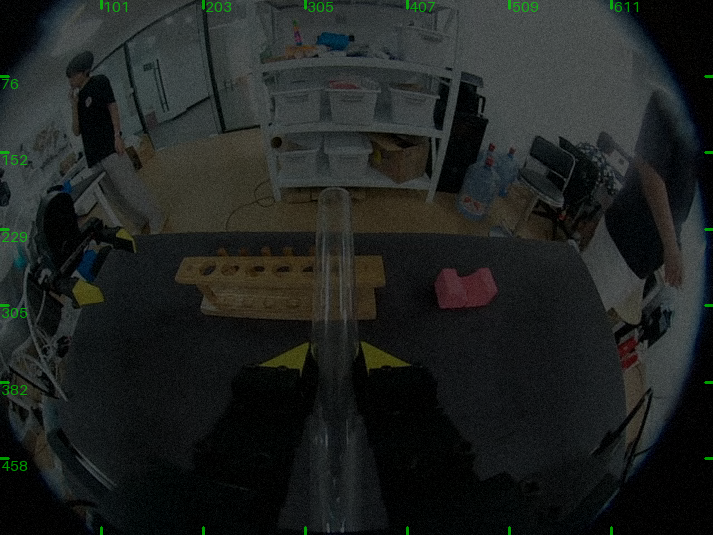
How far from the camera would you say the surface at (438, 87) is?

131.5cm

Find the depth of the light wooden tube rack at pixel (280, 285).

23.1cm

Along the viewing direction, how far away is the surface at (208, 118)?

307.3cm

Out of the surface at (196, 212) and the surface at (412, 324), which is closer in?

the surface at (412, 324)

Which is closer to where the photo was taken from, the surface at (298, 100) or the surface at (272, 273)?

the surface at (272, 273)

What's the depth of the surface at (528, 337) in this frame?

26.2cm

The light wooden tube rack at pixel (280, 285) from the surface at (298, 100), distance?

126.7cm

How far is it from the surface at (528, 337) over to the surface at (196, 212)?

211.0cm

